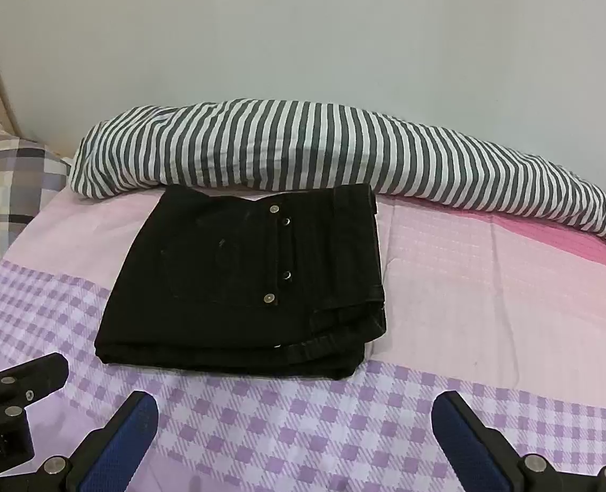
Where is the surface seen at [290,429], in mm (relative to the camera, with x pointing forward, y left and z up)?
(221, 10, -140)

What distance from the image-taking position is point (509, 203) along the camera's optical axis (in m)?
0.404

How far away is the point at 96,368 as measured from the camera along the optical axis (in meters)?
0.250

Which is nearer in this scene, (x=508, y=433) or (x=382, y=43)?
(x=508, y=433)

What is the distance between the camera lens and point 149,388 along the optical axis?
241mm

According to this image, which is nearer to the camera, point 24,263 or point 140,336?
point 140,336

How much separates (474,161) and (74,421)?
1.818ft

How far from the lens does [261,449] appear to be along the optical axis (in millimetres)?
208

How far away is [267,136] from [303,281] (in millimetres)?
211

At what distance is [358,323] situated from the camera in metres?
0.239

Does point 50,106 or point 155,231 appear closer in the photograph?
point 155,231

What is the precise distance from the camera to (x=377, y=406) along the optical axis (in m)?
0.235

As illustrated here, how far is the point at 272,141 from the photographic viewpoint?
0.394m

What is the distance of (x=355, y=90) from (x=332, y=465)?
52.3 cm

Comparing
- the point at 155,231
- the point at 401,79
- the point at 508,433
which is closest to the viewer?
the point at 508,433

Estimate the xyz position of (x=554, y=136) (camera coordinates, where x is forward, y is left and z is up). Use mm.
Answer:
(434, -447, 220)

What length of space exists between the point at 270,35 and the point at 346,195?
351 millimetres

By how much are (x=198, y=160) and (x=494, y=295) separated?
396mm

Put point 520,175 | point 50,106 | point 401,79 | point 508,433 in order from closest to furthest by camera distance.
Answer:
1. point 508,433
2. point 520,175
3. point 401,79
4. point 50,106

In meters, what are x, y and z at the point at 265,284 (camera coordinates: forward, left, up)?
(0.286, 0.033, -0.033)

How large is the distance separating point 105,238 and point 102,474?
40.2 cm

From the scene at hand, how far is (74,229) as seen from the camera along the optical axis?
0.404 m

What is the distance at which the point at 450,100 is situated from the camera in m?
0.467
